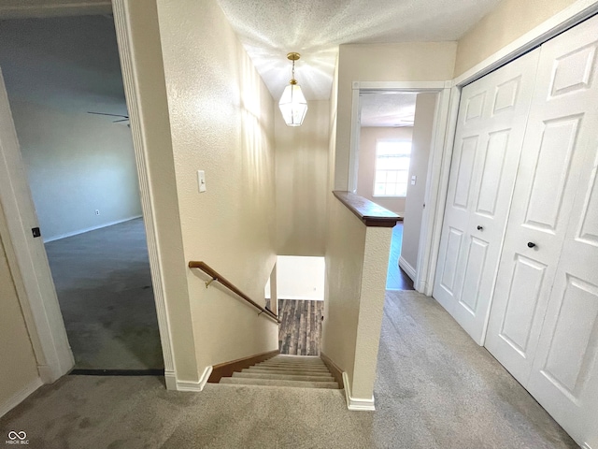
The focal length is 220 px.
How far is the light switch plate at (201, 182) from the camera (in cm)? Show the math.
Opposite edges: (200, 170), (202, 192)
True span ≈ 13.8 cm
Span in the image = √((202 - 200)² + (192 - 170)²) = 22 px
Depth = focal length · true span / span in the image = 220 · 13.8 / 22 = 138.0 cm
